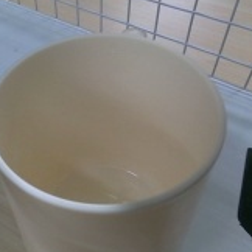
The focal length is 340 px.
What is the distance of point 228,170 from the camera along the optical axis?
0.699 ft

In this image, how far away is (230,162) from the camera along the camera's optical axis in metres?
0.217

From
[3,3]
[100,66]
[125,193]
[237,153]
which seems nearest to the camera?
[100,66]

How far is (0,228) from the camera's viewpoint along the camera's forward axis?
193mm

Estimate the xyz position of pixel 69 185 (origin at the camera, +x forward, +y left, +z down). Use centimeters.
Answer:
(18.6, 3.2, 3.4)

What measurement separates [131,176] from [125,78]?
0.059m

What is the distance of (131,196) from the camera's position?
183 millimetres

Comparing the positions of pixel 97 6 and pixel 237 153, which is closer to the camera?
pixel 237 153

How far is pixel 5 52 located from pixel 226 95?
0.182m

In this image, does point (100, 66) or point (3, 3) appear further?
point (3, 3)

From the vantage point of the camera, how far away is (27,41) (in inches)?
11.65

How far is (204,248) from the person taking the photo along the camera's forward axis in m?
0.179

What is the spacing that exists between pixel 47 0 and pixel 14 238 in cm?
26.6

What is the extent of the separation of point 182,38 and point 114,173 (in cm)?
18.0

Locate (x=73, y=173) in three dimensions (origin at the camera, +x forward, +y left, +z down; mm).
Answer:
(189, 30, 27)

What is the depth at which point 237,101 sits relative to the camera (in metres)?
0.254

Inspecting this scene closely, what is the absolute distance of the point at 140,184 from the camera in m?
0.188

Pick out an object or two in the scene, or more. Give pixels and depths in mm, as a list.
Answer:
- cup [105,165]: 192 mm
